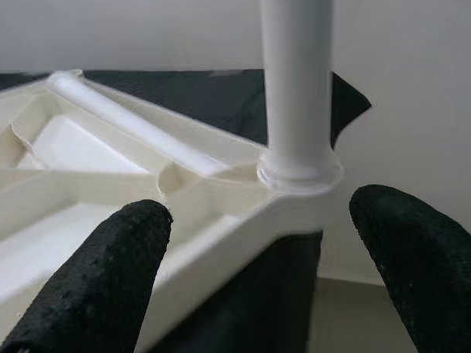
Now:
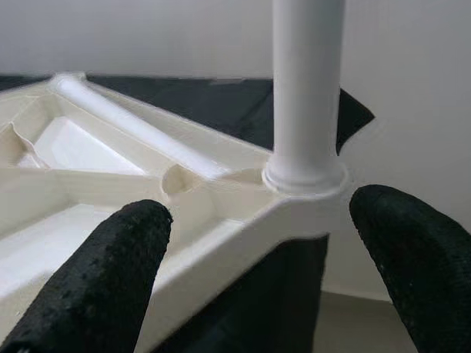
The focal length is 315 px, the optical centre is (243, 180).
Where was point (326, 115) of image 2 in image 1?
[319, 113]
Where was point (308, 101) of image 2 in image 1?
[301, 100]
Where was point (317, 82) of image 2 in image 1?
[309, 81]
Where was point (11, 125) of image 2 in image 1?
[9, 126]
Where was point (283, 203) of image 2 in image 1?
[279, 199]
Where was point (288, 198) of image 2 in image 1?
[283, 194]
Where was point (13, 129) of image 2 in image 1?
[12, 130]
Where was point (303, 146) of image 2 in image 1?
[297, 143]
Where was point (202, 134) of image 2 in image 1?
[199, 131]
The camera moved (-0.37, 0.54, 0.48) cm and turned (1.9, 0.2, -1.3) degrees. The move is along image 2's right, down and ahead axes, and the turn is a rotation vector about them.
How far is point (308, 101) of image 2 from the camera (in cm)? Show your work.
Match in image 1: (301, 100)
Lens distortion: small
Corrected for the turn = (301, 100) rotated by (-1.9, -0.2, 1.3) degrees = (301, 112)
Disparity in y = 112 − 101 = 11 px
Pixels from centre = 112 − 180 = -68 px
Depth = (focal length × move down − pixels from centre × move ahead) / disparity = (315 × 0.54 − (-68) × 0.48) / 11 = (170.1 − (-32.64)) / 11 = 202.74 / 11 = 18.4 cm
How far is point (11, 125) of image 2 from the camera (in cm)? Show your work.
Match in image 1: (9, 126)
Lens distortion: small
Corrected for the turn = (9, 126) rotated by (-1.9, -0.2, 1.3) degrees = (10, 131)
Disparity in y = 131 − 125 = 6 px, too small to triangulate
Depth by eye ≈ 33.8 cm
